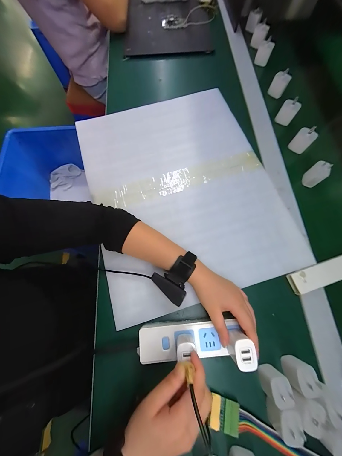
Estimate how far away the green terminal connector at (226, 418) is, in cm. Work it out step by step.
Opposite edges: (212, 392), (238, 437)
Actual span ≈ 8.3 cm
Span in pixels = √((238 - 212)² + (437 - 392)²) = 52 px
Focal length ≈ 180 px
Depth = focal length × actual span / span in pixels = 180 × 8.3 / 52 = 28.7 cm
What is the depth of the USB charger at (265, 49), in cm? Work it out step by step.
Opposite edges: (271, 36), (258, 66)
Actual span ≈ 10.2 cm
Span in pixels = √((271 - 258)² + (66 - 36)²) = 33 px
Depth = focal length × actual span / span in pixels = 180 × 10.2 / 33 = 55.6 cm
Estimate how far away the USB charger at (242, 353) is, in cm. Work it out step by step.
Opposite edges: (237, 329), (245, 372)
Actual span ≈ 6.8 cm
Span in pixels = √((245 - 237)² + (372 - 329)²) = 44 px
Depth = focal length × actual span / span in pixels = 180 × 6.8 / 44 = 27.8 cm
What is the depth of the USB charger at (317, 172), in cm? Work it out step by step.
Opposite edges: (303, 186), (330, 163)
Actual span ≈ 8.2 cm
Span in pixels = √((330 - 303)² + (186 - 163)²) = 35 px
Depth = focal length × actual span / span in pixels = 180 × 8.2 / 35 = 42.2 cm
